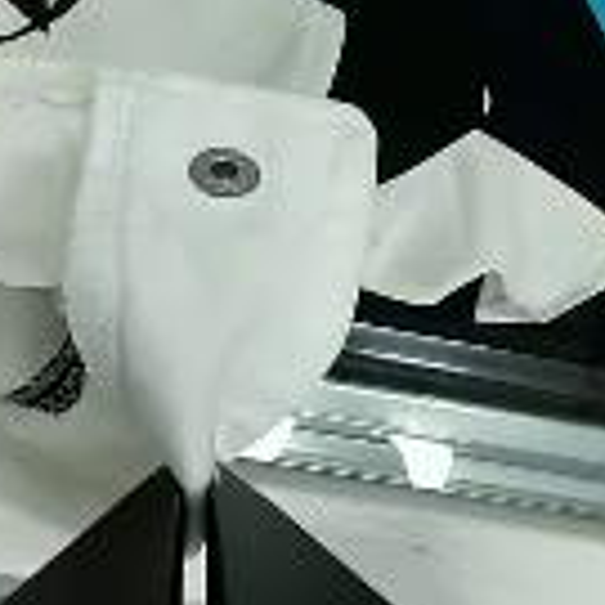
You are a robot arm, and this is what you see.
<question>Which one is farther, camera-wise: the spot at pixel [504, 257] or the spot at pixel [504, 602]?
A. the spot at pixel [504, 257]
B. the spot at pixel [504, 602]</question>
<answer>B</answer>
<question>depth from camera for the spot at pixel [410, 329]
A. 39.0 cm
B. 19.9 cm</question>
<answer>A</answer>
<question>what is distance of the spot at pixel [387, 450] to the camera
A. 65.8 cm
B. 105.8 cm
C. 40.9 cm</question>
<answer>C</answer>
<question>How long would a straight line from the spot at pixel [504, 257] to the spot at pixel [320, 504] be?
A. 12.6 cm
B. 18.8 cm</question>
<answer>A</answer>
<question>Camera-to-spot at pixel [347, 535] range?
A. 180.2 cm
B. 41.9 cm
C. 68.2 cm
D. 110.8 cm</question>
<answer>B</answer>
